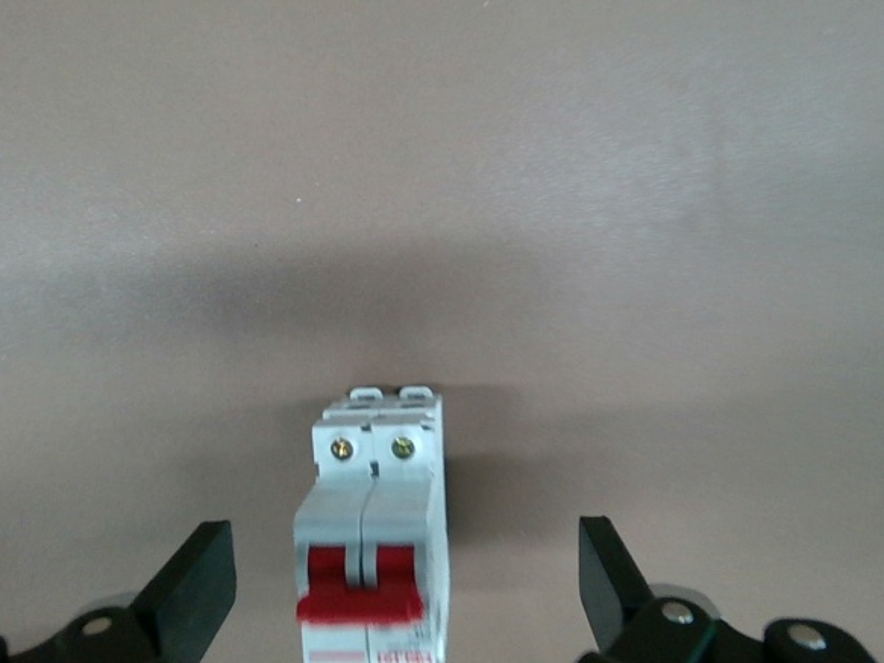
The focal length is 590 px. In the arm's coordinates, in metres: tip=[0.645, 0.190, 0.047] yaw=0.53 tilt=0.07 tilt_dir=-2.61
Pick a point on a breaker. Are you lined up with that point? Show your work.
Breaker: at (370, 549)
Spot straight below the gripper: (406, 528)
Offset right in the image ≈ -0.008 m
Offset up in the image ≈ 0.001 m
Image right, in the arm's axes = (cos(yaw), sin(yaw)) = (cos(0.53), sin(0.53)) = (0.863, 0.506)
Image up, in the arm's axes = (-sin(yaw), cos(yaw)) = (-0.506, 0.863)
Move = offset right · image right + offset up · image up = -0.008 · (0.863, 0.506) + 0.001 · (-0.506, 0.863) = (-0.007, -0.003) m
Goal = tip + move = (0.645, 0.190) + (-0.007, -0.003) = (0.638, 0.187) m
Length of the move = √((-0.007)² + (-0.003)²) = 0.008 m
Lined up (within 0.02 m)? 0.008 < 0.02, so yes
